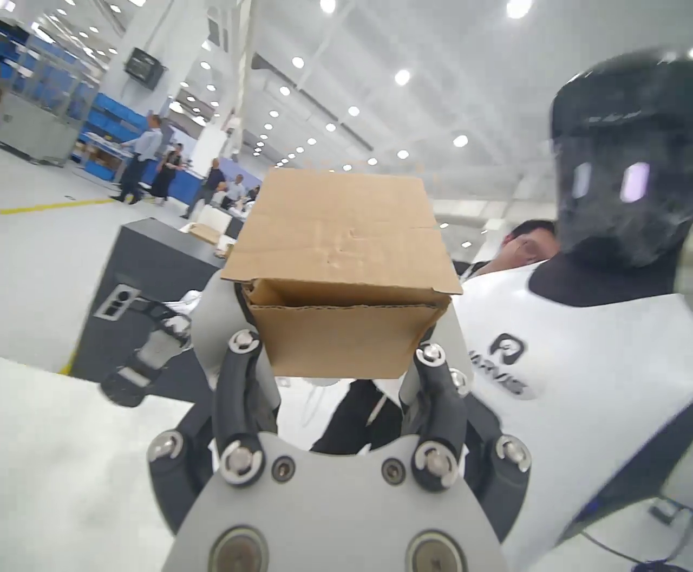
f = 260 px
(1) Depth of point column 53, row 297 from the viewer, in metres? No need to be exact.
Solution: approximately 1.64 m
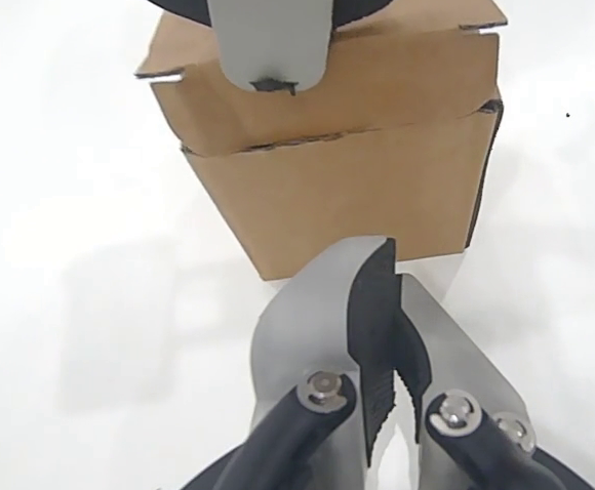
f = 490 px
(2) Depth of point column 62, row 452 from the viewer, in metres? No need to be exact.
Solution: approximately 0.18 m
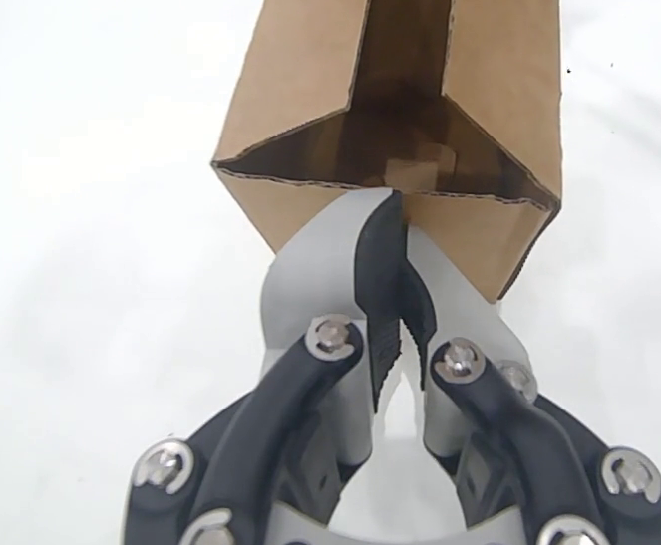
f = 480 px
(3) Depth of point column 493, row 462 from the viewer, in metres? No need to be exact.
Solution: approximately 0.07 m
